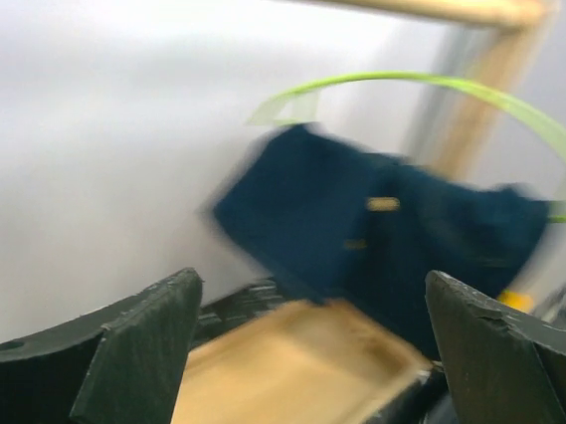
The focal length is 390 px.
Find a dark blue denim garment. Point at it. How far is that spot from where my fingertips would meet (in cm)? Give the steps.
Where the fingertips would meet: pixel (314, 283), depth ≈ 14.9 cm
Dark blue denim garment: pixel (292, 211), depth ≈ 47.4 cm
Ahead = object depth - fingertip depth = 47.4 - 14.9 = 32.5 cm
Right of the fingertips ≈ -3.1 cm
Down from the fingertips ≈ -4.5 cm
Straight-line distance = sqrt(ahead^2 + right^2 + down^2) = sqrt(32.5^2 + (-3.1)^2 + (-4.5)^2) = 33.0 cm
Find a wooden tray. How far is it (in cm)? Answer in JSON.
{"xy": [275, 392], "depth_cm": 61.1}
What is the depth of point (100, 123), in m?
0.400
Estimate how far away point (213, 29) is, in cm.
43.0
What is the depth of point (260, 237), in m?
0.491
